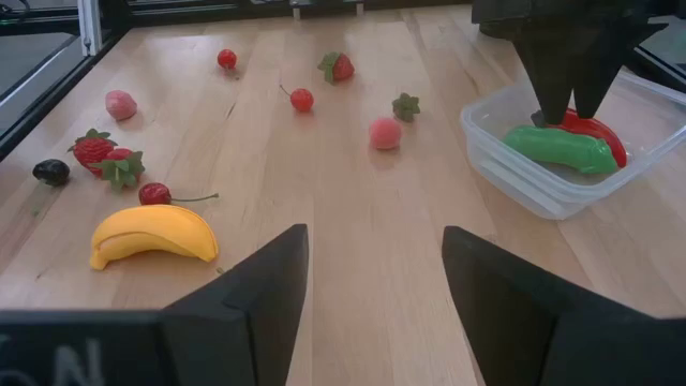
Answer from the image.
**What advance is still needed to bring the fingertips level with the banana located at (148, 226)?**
12.6 cm

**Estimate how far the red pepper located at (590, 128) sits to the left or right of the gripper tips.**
Right: 21.0 cm

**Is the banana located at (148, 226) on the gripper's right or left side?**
Left

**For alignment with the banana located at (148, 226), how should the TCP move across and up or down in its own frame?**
Left: 14.9 cm, down: 5.4 cm

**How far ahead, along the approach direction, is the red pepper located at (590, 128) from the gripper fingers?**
21.0 cm

